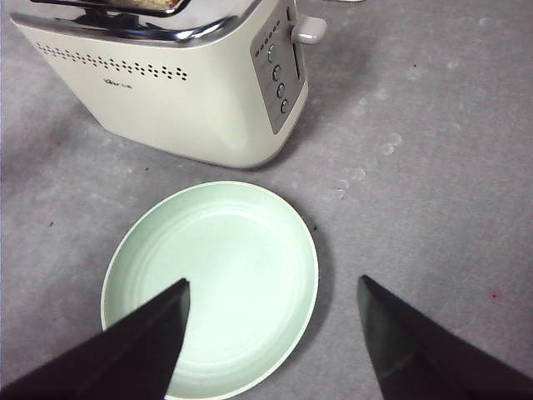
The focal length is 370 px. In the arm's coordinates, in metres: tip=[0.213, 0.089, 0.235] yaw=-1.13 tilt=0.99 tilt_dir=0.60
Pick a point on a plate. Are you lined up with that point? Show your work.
Plate: pixel (217, 276)
Going straight down, the gripper lands at: (335, 390)
Error right in the image ~ -0.103 m
Error up in the image ~ 0.098 m
Image right, in the arm's axes = (cos(yaw), sin(yaw)) = (cos(-1.13), sin(-1.13)) = (0.427, -0.904)
Image up, in the arm's axes = (-sin(yaw), cos(yaw)) = (0.904, 0.427)
Move = error right * image right + error up * image up = -0.103 * (0.427, -0.904) + 0.098 * (0.904, 0.427) = (0.045, 0.135) m
New position = tip + move = (0.213, 0.089) + (0.045, 0.135) = (0.258, 0.224) m
Distance to move = sqrt(0.045**2 + 0.135**2) = 0.142 m
Lined up (within 0.02 m)? 0.142 >= 0.02, so no
